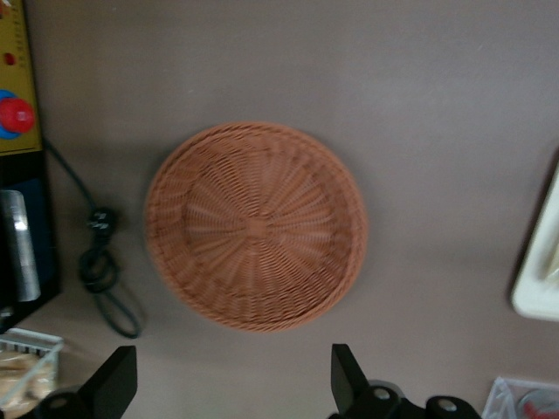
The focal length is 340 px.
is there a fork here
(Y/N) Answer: N
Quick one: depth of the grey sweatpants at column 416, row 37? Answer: I don't see the grey sweatpants anywhere in the frame.
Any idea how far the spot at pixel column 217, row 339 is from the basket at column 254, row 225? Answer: 22cm
